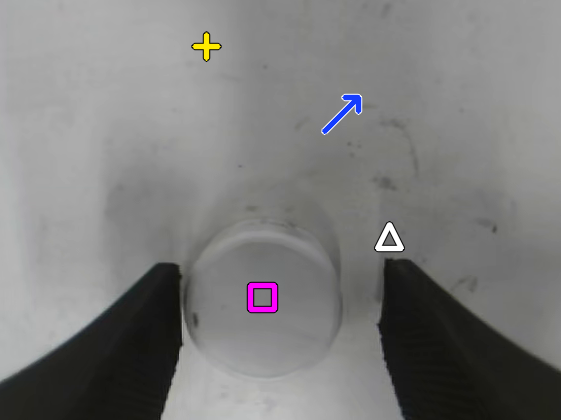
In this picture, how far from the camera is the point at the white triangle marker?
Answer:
11.8 centimeters
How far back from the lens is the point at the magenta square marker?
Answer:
11.3 centimeters
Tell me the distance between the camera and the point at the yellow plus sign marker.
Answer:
10.9 centimeters
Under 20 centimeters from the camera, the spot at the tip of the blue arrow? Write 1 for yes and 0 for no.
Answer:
1
